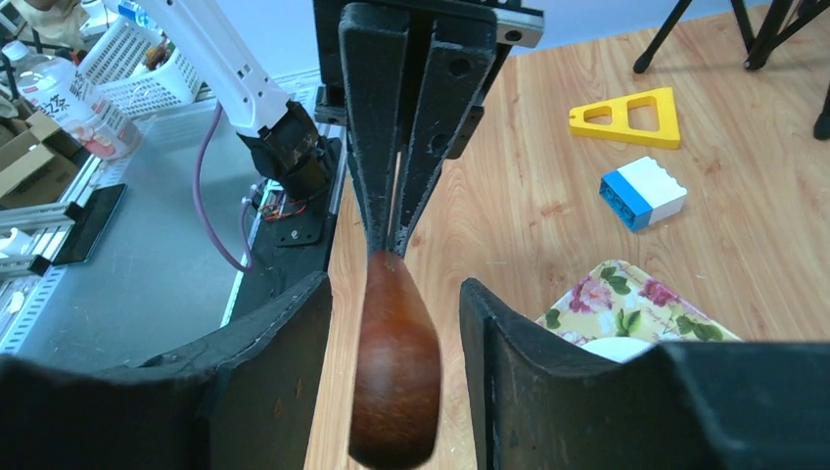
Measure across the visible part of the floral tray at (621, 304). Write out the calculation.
True span: about 6.9 cm
Edges: (636, 267), (638, 337)
Span in the image = sqrt((638 - 636)^2 + (337 - 267)^2) = 70 px
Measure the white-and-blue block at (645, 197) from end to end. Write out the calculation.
True span: about 7.0 cm
Edges: (629, 164), (657, 221)
Span in the image = sqrt((657 - 629)^2 + (221 - 164)^2) = 64 px
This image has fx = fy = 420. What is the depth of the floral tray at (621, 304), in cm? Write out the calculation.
Distance from the camera = focal length * true span / span in the image = 420 * 6.9 / 70 = 41.4 cm
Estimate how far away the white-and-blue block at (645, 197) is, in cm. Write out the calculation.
Distance from the camera = focal length * true span / span in the image = 420 * 7.0 / 64 = 45.9 cm
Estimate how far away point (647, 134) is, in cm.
50.7
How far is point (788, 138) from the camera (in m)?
0.469
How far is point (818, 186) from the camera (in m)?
0.430
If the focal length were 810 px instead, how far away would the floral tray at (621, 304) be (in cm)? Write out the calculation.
Distance from the camera = focal length * true span / span in the image = 810 * 6.9 / 70 = 79.8 cm
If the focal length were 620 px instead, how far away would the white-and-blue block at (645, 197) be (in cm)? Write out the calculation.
Distance from the camera = focal length * true span / span in the image = 620 * 7.0 / 64 = 67.8 cm
